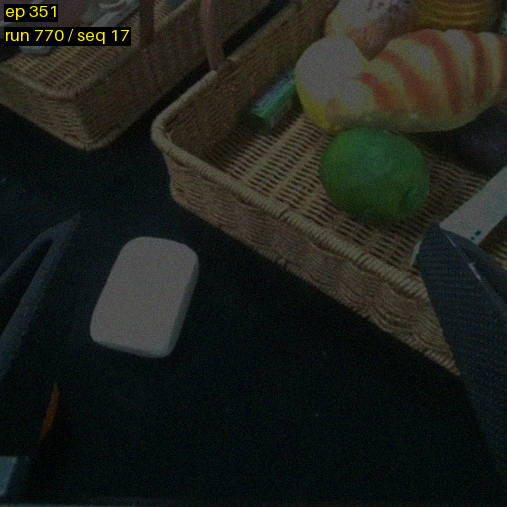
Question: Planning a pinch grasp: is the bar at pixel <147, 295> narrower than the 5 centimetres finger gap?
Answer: No.

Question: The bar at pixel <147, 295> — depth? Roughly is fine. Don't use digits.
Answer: Thirty-two centimetres.

